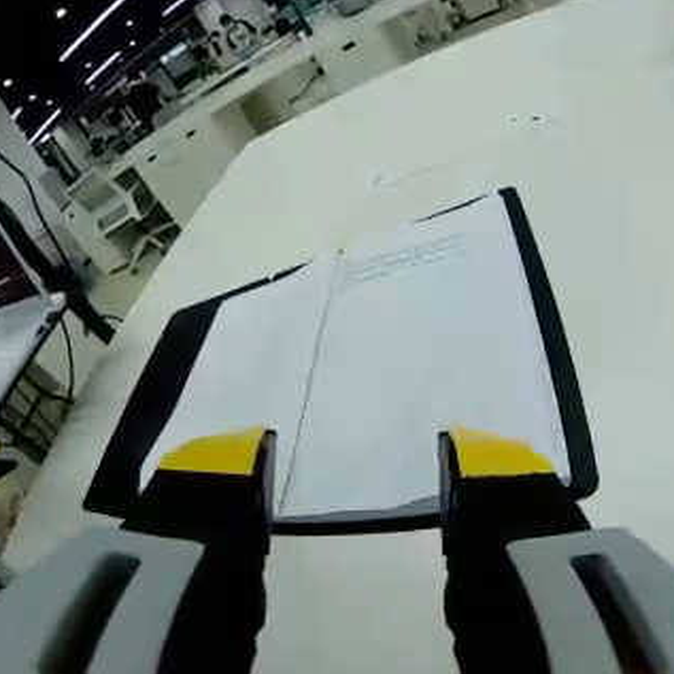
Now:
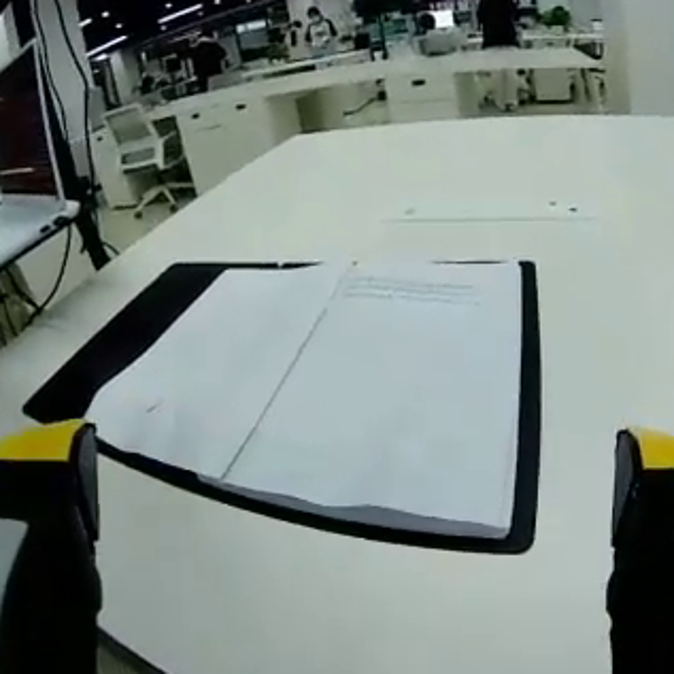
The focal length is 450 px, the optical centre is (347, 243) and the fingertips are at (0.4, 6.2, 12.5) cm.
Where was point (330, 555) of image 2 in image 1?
[404, 555]
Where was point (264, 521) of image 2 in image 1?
[330, 541]
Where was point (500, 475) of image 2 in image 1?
[545, 421]
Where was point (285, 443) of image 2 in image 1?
[327, 458]
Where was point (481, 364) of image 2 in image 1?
[493, 311]
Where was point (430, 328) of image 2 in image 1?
[432, 291]
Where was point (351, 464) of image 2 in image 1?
[393, 459]
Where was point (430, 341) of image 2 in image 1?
[436, 304]
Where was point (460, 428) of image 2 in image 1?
[488, 383]
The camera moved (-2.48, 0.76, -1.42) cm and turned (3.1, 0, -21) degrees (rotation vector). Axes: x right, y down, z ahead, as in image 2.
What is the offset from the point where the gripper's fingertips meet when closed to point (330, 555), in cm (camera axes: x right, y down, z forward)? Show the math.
In image 1: (404, 555)
Lens distortion: too large to triangulate
Depth: about 21.6 cm
Right of the camera: about -1.0 cm
Down from the camera: about 18.2 cm
From the fingertips = (right, down, depth) - fingertips = (-1.0, 18.2, 21.6) - (0.4, 6.2, 12.5) = (-1.4, 12.0, 9.1) cm
Would the fingertips close on that exact spot? no
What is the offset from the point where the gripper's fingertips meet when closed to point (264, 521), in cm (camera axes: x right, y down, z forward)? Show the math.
In image 1: (330, 541)
Lens distortion: too large to triangulate
Depth: about 24.4 cm
Right of the camera: about -5.3 cm
Down from the camera: about 17.8 cm
From the fingertips = (right, down, depth) - fingertips = (-5.3, 17.8, 24.4) - (0.4, 6.2, 12.5) = (-5.7, 11.6, 11.9) cm
Would the fingertips close on that exact spot? no
